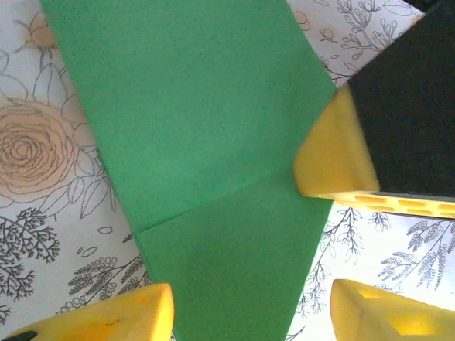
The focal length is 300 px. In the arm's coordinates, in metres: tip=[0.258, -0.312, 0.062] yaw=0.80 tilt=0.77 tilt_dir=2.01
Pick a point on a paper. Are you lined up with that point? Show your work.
Paper: pixel (198, 116)
Where the gripper would land, going straight down: (229, 289)
Offset right in the picture: about -0.014 m
Offset up in the picture: about 0.076 m
Picture right, in the arm's axes = (cos(yaw), sin(yaw)) = (cos(0.80), sin(0.80)) = (0.697, 0.717)
Picture up, in the arm's axes = (-sin(yaw), cos(yaw)) = (-0.717, 0.697)
Move = offset right * picture right + offset up * picture up = -0.014 * (0.697, 0.717) + 0.076 * (-0.717, 0.697) = (-0.064, 0.043) m
New position = tip + move = (0.258, -0.312) + (-0.064, 0.043) = (0.194, -0.269) m
Length of the move = sqrt((-0.064)^2 + 0.043^2) = 0.077 m
Lined up (within 0.02 m)? 0.077 >= 0.02, so no
